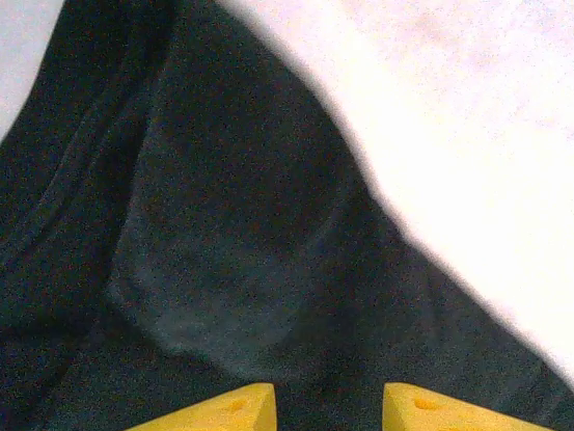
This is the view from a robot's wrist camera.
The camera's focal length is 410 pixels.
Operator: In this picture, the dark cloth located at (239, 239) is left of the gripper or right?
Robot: Left.
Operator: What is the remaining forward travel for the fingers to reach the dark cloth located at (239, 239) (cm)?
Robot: 6.4 cm.
